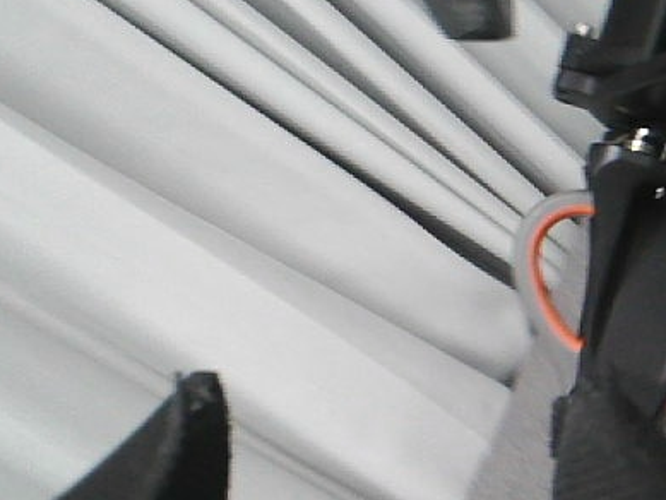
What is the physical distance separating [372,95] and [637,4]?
0.602 metres

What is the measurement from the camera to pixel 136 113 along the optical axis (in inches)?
27.47

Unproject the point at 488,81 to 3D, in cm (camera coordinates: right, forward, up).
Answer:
(15.9, 84.6, 17.3)

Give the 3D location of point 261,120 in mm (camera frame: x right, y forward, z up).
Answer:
(-62, 732, 112)

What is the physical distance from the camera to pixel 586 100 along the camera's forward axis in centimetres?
23.1

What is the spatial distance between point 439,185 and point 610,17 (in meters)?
0.565

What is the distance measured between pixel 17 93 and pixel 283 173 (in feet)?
0.715

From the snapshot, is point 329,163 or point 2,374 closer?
point 2,374

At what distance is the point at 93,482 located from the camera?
0.282ft

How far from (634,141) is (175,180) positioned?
1.753ft

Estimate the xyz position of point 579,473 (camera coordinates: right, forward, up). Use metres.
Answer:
(0.030, 0.103, -0.027)

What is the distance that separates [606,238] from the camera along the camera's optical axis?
0.225 m

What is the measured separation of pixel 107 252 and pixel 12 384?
0.108m

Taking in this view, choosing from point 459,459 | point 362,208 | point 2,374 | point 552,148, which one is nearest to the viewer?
point 2,374

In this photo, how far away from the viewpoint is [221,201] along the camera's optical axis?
2.369 ft

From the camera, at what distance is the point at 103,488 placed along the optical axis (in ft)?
0.278

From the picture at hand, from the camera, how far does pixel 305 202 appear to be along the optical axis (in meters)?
0.747

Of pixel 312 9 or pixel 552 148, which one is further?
pixel 552 148

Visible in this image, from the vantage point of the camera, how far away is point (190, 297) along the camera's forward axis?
2.110 ft

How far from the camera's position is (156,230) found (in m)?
0.629

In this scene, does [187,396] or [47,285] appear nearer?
[187,396]

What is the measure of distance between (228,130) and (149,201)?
121 mm

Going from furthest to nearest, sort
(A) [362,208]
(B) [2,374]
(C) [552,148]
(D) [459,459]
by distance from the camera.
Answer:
(C) [552,148], (A) [362,208], (D) [459,459], (B) [2,374]
